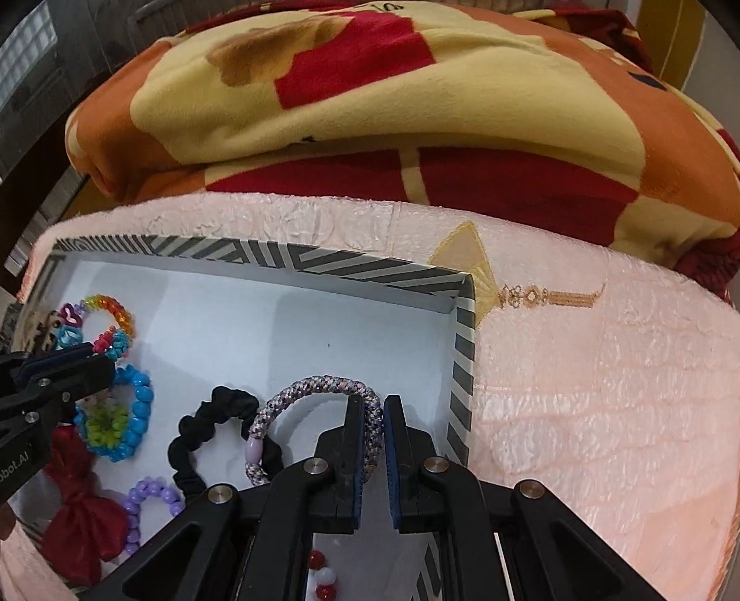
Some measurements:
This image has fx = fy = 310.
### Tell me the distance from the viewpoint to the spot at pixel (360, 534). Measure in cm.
Around 10.5cm.

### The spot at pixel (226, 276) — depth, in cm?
The depth is 16.5cm.

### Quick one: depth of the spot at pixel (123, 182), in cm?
Looks like 18.2cm.

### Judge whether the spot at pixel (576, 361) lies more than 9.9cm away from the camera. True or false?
True

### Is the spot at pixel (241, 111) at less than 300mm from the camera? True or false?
True

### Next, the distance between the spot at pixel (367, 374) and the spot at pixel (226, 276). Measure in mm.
I get 99mm.

